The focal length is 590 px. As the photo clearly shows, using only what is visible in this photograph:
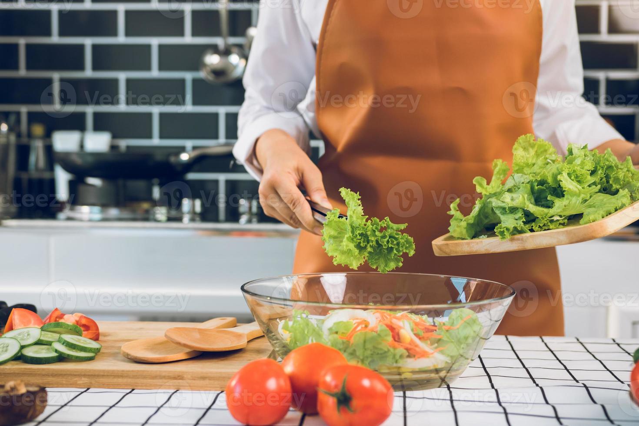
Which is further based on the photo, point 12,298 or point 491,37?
point 12,298

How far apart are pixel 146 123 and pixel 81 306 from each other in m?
0.91

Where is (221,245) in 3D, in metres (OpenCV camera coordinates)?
(-0.28, 0.09, 1.67)

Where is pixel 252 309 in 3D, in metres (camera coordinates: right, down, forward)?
(-0.08, 0.11, 0.69)

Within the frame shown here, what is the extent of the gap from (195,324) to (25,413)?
434 millimetres

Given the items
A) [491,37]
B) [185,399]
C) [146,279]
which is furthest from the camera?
[146,279]

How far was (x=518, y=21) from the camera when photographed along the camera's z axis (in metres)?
1.09

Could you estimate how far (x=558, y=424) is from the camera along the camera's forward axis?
56cm

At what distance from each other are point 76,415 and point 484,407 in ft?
1.34

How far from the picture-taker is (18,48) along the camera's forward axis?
2328 millimetres

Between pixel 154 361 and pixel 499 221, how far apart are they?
0.53 metres

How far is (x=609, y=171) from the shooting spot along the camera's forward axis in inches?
34.6

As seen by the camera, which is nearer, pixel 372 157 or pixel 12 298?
pixel 372 157

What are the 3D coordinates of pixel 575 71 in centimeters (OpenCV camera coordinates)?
(53, -29, 120)

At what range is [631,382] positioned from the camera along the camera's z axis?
0.58m

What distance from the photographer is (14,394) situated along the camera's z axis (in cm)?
53

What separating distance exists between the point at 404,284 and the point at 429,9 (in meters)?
0.54

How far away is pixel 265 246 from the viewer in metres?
1.67

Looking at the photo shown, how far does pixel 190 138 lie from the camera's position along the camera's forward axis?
2.32m

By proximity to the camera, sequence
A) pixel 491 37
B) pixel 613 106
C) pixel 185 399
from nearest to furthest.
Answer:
1. pixel 185 399
2. pixel 491 37
3. pixel 613 106

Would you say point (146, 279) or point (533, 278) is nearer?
point (533, 278)

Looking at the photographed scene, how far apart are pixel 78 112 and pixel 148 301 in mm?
1043

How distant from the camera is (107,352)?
789 mm
